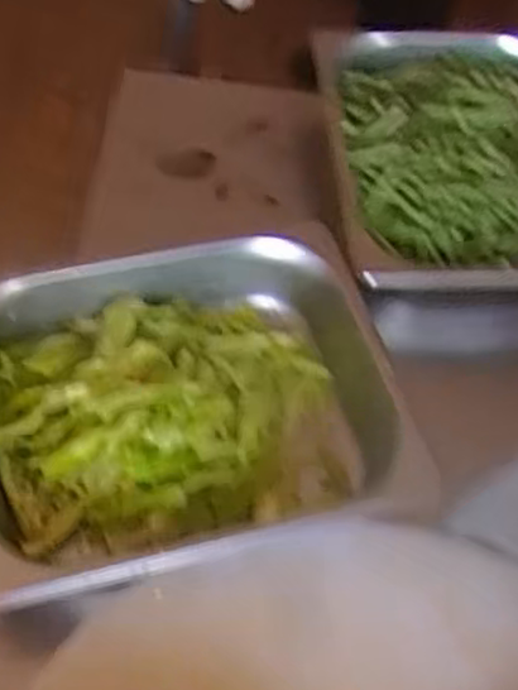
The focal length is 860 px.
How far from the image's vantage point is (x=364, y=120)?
815 millimetres

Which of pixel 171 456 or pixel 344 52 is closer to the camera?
pixel 171 456

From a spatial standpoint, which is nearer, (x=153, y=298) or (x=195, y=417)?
(x=195, y=417)

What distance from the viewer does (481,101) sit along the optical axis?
0.791 meters

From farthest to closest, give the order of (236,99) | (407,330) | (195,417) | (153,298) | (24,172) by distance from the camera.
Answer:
(24,172) → (236,99) → (407,330) → (153,298) → (195,417)

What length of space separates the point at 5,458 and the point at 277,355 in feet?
0.737

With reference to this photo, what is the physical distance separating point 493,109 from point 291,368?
30.5 centimetres

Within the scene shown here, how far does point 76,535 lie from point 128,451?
70 mm

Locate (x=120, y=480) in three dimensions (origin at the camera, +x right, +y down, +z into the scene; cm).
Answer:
(-9.7, 9.5, 59.5)

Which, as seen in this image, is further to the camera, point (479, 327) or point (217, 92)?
point (217, 92)

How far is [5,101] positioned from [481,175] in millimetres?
1495

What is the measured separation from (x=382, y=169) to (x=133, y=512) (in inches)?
14.76

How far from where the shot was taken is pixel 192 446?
615 millimetres

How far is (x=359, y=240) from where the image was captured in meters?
0.749

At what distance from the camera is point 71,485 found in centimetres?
60.2

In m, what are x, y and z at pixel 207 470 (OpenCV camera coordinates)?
(-0.036, 0.088, 0.603)

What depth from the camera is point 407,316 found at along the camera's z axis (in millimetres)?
788

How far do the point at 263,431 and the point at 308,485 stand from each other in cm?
5.3

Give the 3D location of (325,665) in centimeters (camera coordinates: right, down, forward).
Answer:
(4.3, 20.8, 55.3)

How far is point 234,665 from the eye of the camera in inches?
22.04

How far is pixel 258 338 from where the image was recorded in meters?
0.695

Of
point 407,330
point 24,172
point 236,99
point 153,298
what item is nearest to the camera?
point 153,298

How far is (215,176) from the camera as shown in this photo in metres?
0.837
